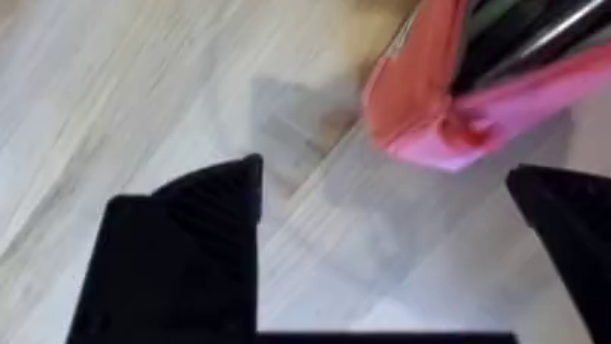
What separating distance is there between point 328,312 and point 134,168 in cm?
16.7

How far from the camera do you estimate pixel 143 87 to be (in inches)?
14.41

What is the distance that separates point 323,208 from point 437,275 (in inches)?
3.31

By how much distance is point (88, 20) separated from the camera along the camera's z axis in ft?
1.183

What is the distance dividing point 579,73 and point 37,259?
0.374 m

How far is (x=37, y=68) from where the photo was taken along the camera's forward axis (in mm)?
373

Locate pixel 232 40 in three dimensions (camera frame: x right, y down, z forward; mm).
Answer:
(-47, -85, 351)

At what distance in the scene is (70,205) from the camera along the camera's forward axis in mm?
393

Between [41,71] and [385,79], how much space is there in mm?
239

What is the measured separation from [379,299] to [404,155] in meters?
0.119

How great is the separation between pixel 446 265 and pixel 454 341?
0.883 ft

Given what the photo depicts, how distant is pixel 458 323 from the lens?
1.225 ft

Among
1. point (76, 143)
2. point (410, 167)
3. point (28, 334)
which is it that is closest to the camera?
point (410, 167)

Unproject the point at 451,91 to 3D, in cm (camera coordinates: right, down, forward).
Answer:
(6.6, -3.7, 25.6)

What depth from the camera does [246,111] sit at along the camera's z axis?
360mm

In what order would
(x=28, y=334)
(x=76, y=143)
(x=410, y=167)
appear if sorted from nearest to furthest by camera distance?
1. (x=410, y=167)
2. (x=76, y=143)
3. (x=28, y=334)

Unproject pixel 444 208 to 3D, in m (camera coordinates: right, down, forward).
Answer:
(0.087, 0.023, 0.358)

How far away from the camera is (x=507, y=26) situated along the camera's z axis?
290 mm

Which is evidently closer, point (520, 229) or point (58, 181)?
point (520, 229)

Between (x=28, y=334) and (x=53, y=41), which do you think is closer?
(x=53, y=41)

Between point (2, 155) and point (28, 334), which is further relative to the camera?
point (28, 334)

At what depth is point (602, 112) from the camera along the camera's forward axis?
33.4 cm

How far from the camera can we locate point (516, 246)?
35.8 centimetres
